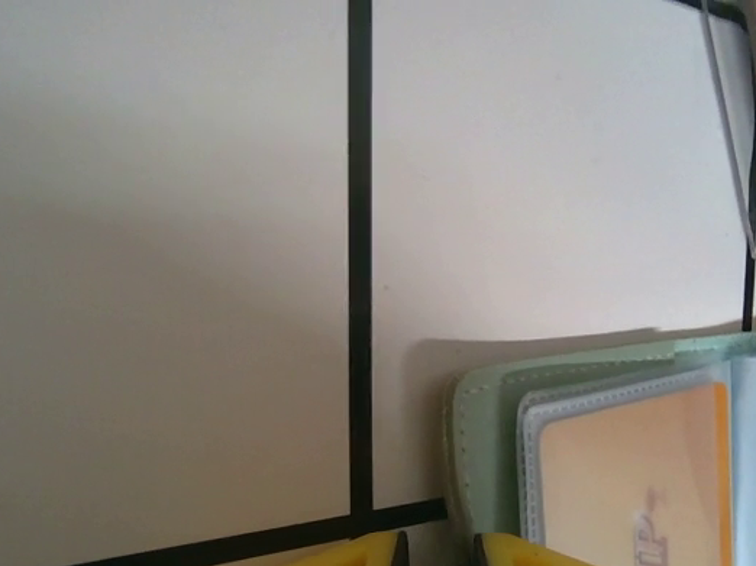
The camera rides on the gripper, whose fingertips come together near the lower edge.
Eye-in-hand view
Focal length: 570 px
(1) What's the distance to the tan credit card from the camera position?
(a) 119 millimetres
(b) 259 millimetres
Solution: (a) 119 millimetres
(2) The tan credit card left of the gripper?
(a) Yes
(b) No
Solution: (b) No
